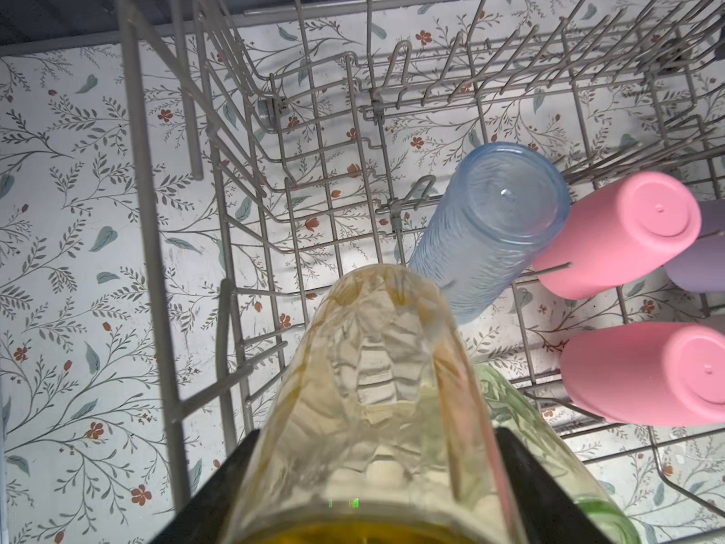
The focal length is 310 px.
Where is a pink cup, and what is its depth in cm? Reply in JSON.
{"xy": [633, 223], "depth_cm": 20.5}
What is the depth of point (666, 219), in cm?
20.7
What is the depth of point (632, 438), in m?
0.334
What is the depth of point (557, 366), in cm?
33.8
